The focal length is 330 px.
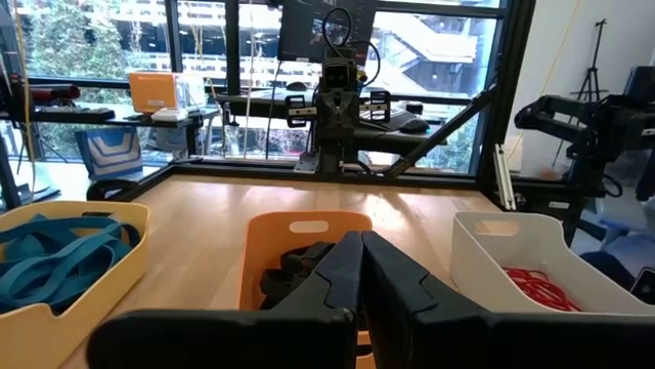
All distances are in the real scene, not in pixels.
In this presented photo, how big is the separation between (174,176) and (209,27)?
3076mm

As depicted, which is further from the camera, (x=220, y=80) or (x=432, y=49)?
(x=432, y=49)

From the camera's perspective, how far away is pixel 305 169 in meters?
0.769

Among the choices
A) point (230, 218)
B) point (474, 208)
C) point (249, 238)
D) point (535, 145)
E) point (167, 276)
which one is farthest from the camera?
point (535, 145)

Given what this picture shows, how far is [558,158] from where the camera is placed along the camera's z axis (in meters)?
3.240

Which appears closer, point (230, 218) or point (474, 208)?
point (230, 218)

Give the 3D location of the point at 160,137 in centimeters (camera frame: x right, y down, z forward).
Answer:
(-154.7, -45.4, 299.5)

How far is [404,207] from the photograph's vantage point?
64.2 centimetres

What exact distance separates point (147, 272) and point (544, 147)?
3726mm

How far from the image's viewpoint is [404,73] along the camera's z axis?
11.275 feet

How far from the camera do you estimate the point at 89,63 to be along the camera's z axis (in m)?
3.179

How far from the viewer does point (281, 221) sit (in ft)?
1.287

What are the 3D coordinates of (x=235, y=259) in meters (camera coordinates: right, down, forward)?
(-0.125, 0.095, 0.438)

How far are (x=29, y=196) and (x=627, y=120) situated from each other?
3.530 m

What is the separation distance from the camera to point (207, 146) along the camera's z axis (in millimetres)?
2527

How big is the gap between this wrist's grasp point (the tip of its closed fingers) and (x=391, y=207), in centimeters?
54.0

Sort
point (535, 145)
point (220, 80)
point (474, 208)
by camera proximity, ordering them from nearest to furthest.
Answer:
1. point (474, 208)
2. point (220, 80)
3. point (535, 145)

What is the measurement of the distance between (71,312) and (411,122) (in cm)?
98.4

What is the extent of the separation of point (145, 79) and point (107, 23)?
5.661ft

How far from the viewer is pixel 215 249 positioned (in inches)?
18.12

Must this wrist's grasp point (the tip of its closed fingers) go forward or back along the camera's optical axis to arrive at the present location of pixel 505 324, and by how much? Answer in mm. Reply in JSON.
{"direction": "back", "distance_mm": 75}

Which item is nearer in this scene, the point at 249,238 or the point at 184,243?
the point at 249,238

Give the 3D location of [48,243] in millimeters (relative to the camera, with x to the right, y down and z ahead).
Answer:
(-306, 60, 356)

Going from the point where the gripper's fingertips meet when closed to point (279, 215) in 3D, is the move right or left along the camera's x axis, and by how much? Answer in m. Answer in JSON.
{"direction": "left", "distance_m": 0.069}

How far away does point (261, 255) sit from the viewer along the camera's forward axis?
36.6cm

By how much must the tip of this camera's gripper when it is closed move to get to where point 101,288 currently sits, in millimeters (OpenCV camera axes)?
(-215, 71, 185)

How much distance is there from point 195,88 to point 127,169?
1.536 meters
